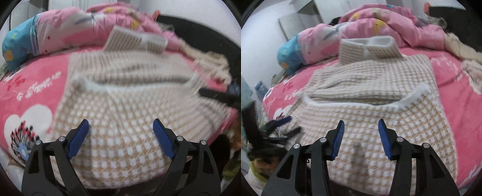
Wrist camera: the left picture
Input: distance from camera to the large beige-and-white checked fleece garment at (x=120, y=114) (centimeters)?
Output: 14.4
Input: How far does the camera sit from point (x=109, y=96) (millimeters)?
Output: 169
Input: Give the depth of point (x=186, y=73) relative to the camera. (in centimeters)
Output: 25.2
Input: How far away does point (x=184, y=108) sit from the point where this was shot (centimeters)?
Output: 16.9
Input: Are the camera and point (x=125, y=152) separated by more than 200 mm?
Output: no
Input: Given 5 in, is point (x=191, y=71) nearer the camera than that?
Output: no
